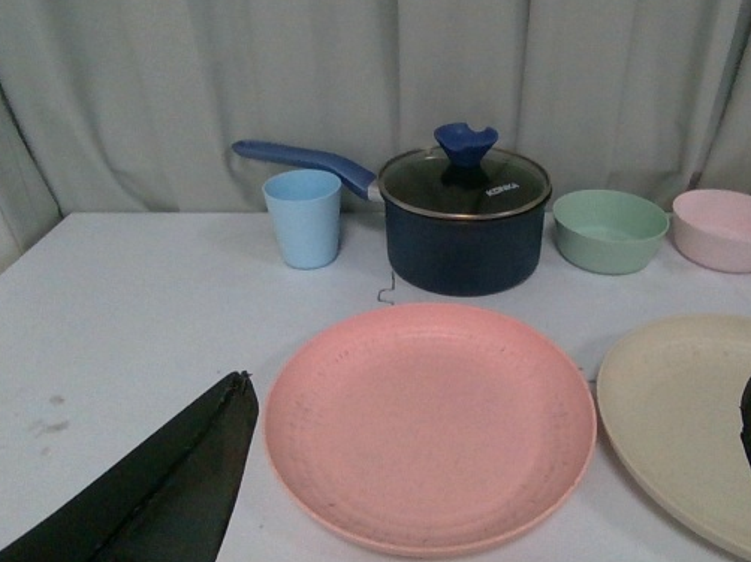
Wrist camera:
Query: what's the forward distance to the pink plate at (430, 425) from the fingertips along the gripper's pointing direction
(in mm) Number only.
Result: 236
